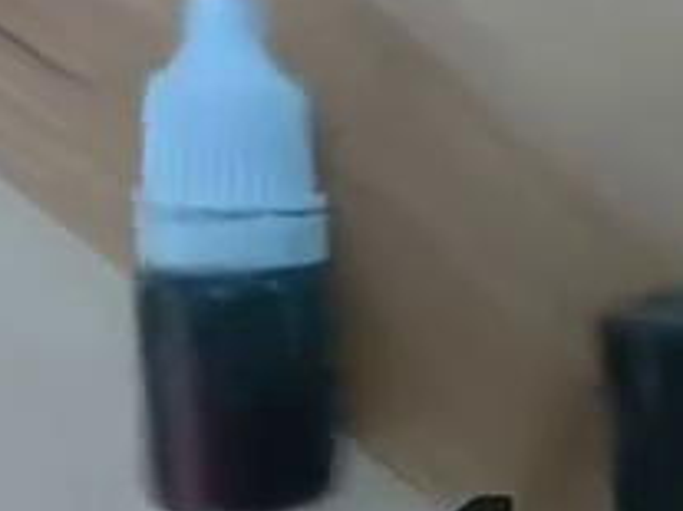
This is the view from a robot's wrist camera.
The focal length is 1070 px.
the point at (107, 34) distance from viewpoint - 4.7 in
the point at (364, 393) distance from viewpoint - 4.6 in
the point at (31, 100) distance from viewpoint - 4.8 in
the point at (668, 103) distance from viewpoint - 4.1 in
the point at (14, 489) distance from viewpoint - 5.1 in
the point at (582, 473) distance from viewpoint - 4.4 in
